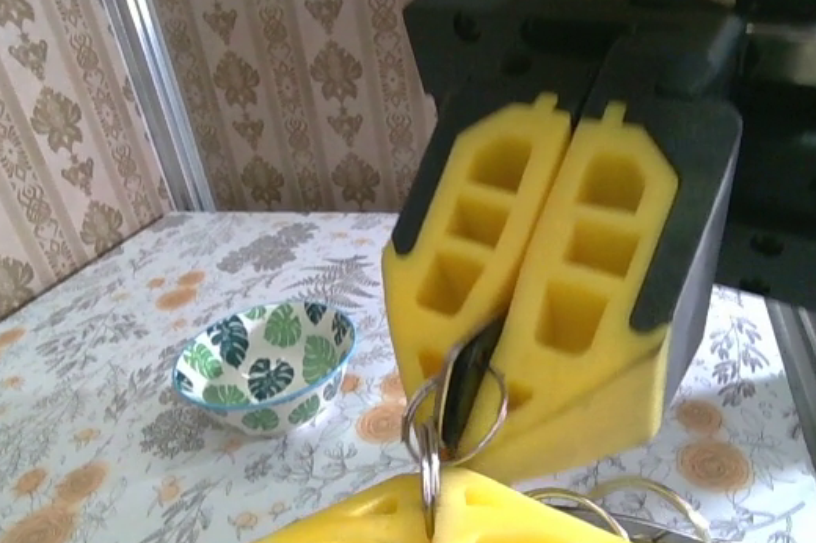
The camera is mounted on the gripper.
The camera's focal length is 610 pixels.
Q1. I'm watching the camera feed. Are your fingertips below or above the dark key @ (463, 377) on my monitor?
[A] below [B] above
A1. A

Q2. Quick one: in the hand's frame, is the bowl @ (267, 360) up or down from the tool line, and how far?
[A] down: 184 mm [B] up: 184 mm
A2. A

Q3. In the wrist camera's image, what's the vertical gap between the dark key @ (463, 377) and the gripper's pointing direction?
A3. up: 14 mm

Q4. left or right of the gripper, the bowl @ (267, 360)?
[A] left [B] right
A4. A

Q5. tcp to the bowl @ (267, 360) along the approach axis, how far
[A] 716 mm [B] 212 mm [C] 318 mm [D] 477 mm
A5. C

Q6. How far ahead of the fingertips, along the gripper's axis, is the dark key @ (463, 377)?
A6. 13 mm

